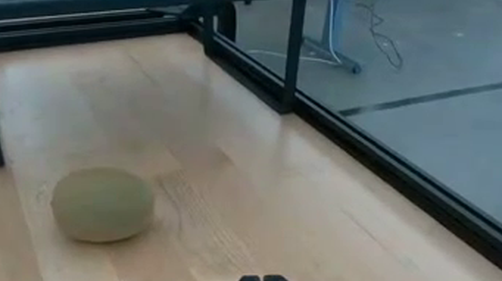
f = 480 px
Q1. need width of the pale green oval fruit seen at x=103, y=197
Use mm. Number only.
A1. 70

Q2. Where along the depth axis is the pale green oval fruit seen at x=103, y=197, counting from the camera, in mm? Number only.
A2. 327

